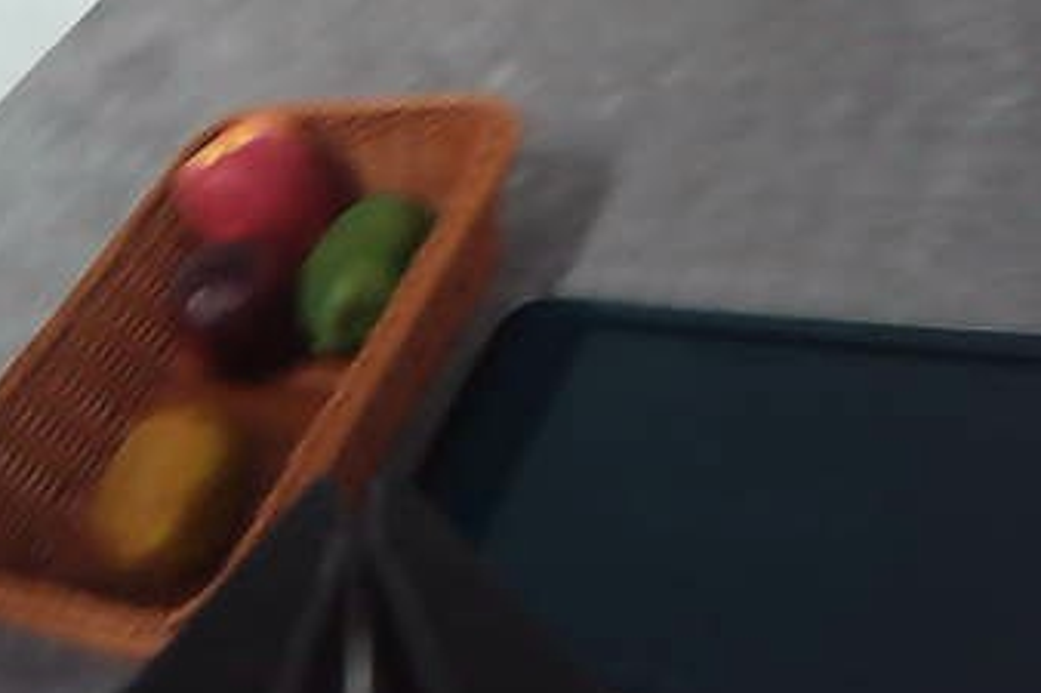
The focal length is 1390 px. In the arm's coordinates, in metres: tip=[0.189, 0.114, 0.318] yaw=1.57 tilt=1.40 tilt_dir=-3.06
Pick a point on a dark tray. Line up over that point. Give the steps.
Dark tray: at (913, 549)
Spot straight below the gripper: below the image
Gap right in the image ≈ 0.055 m
Gap up in the image ≈ 0.219 m
Image right, in the arm's axes = (cos(yaw), sin(yaw)) = (cos(1.57), sin(1.57)) = (0.001, 1.000)
Image up, in the arm's axes = (-sin(yaw), cos(yaw)) = (-1.000, 0.001)
Move = gap right × image right + gap up × image up = 0.055 × (0.001, 1.000) + 0.219 × (-1.000, 0.001) = (-0.219, 0.055) m
Target = tip + move = (0.189, 0.114) + (-0.219, 0.055) = (-0.030, 0.169) m
Distance to move = √((-0.219)² + 0.055²) = 0.226 m
Already lined up (within 0.02 m)? 0.226 ≥ 0.02, so no
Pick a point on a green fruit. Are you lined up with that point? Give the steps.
Green fruit: at (364, 254)
Spot straight below the gripper: below the image
Gap right in the image ≈ -0.098 m
Gap up in the image ≈ 0.384 m
Image right, in the arm's axes = (cos(yaw), sin(yaw)) = (cos(1.57), sin(1.57)) = (0.001, 1.000)
Image up, in the arm's axes = (-sin(yaw), cos(yaw)) = (-1.000, 0.001)
Move = gap right × image right + gap up × image up = -0.098 × (0.001, 1.000) + 0.384 × (-1.000, 0.001) = (-0.384, -0.098) m
Target = tip + move = (0.189, 0.114) + (-0.384, -0.098) = (-0.195, 0.016) m
Distance to move = √((-0.384)² + (-0.098)²) = 0.396 m
Lined up (within 0.02 m)? 0.396 ≥ 0.02, so no
